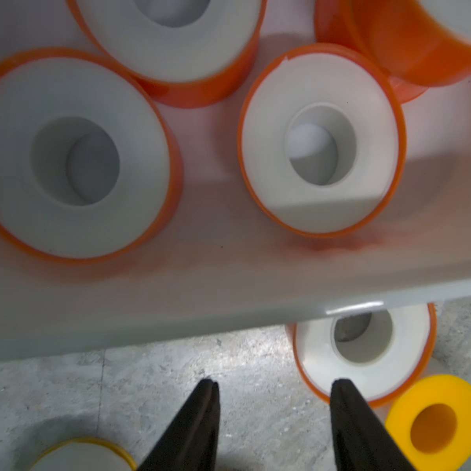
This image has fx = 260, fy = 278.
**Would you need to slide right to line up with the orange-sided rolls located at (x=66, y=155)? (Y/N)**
N.

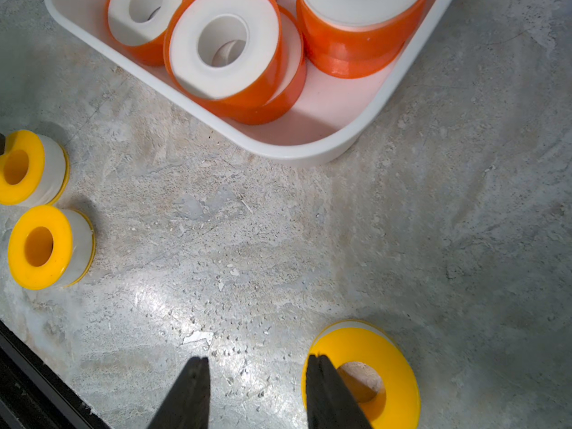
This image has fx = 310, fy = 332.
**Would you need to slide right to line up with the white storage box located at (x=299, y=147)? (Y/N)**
Y.

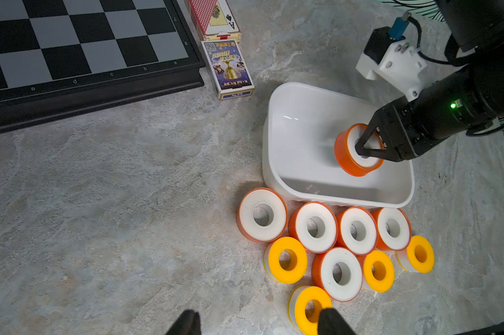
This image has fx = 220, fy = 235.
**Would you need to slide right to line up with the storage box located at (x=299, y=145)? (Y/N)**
Y.

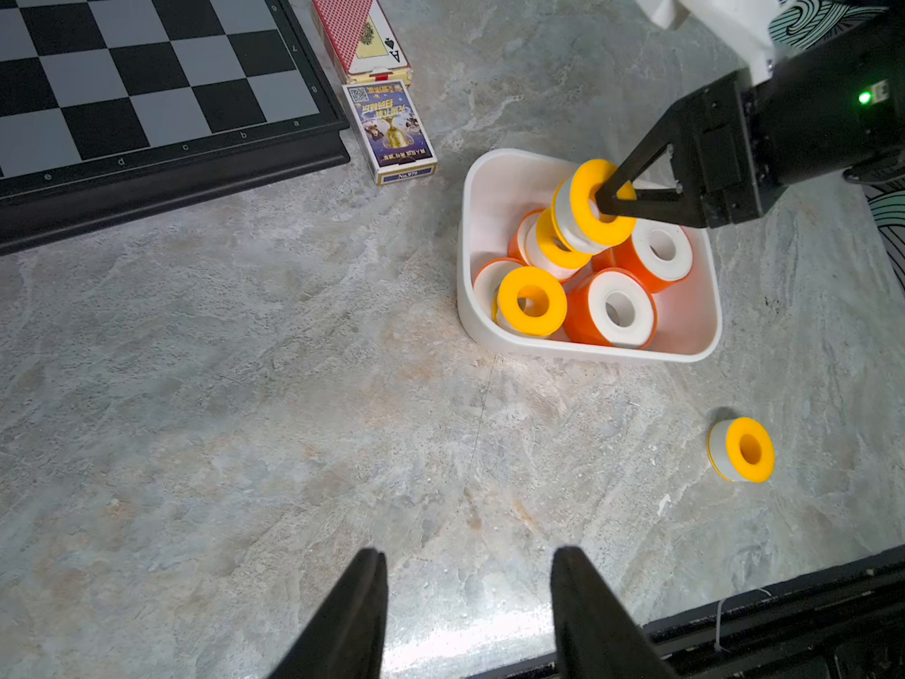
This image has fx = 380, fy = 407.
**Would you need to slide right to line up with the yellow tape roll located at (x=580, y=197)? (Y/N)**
Y.

